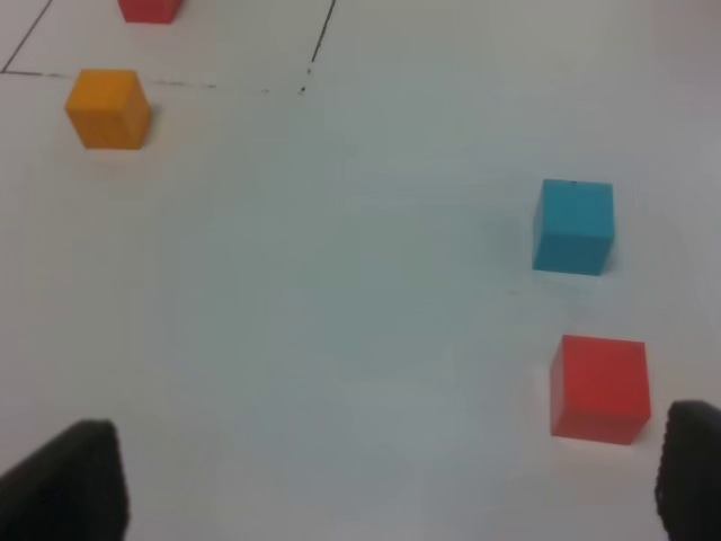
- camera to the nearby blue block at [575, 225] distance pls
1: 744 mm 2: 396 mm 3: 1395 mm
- 2
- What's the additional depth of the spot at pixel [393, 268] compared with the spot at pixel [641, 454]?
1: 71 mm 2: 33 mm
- 1
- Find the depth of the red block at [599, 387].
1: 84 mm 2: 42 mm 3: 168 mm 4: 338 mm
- 4
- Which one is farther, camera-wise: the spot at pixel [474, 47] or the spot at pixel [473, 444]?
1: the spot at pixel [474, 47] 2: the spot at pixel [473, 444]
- 1
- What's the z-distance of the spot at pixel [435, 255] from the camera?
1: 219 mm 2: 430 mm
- 2
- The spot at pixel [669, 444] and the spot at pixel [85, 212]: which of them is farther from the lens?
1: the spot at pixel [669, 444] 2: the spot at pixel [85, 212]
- 2
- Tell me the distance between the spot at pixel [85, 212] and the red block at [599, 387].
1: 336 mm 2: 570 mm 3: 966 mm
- 1
